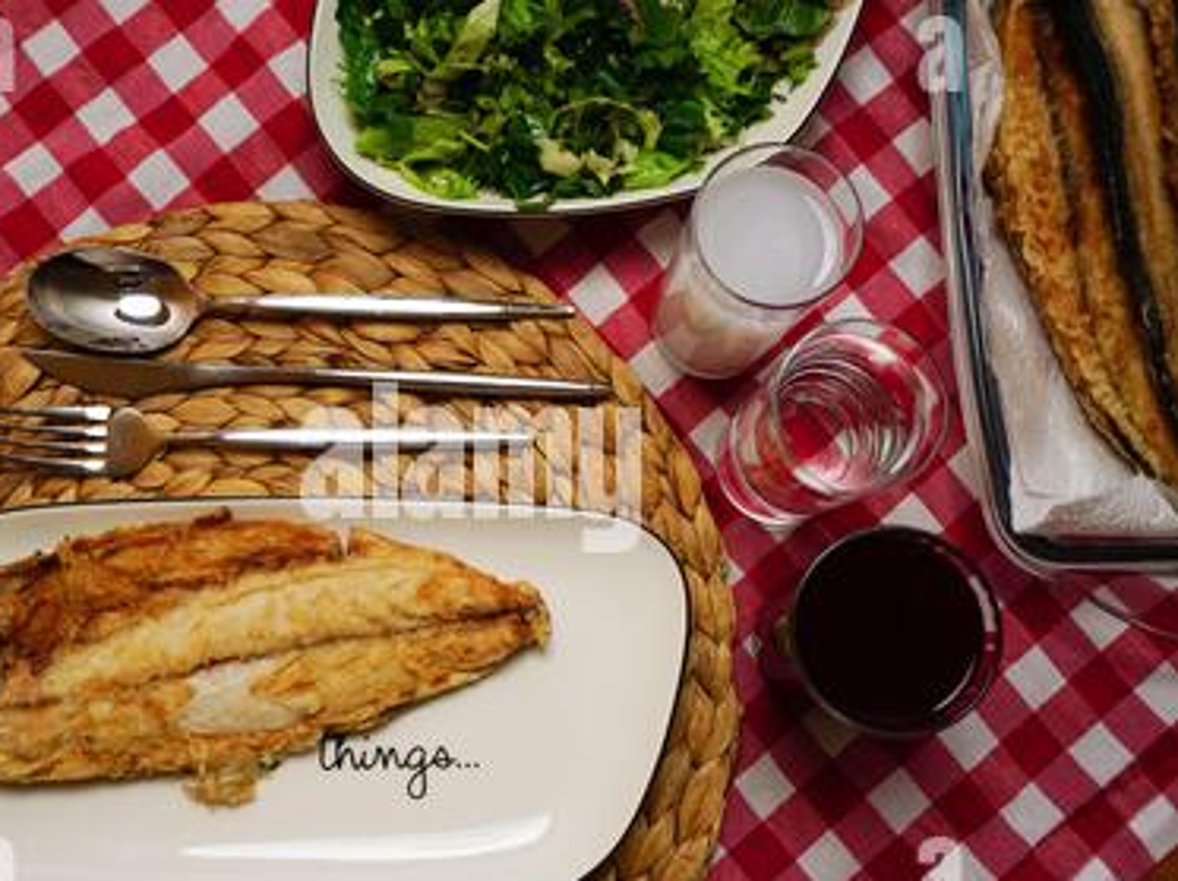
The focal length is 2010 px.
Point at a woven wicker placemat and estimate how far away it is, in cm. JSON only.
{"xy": [247, 251], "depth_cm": 80.6}
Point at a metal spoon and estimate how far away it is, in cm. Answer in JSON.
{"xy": [172, 304], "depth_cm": 78.9}
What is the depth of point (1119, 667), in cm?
81.3
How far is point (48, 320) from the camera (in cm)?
78.3
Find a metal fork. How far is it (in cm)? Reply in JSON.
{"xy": [146, 443], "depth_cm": 77.4}
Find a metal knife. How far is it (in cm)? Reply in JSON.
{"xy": [292, 374], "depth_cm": 78.4}
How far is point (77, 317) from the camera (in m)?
0.785
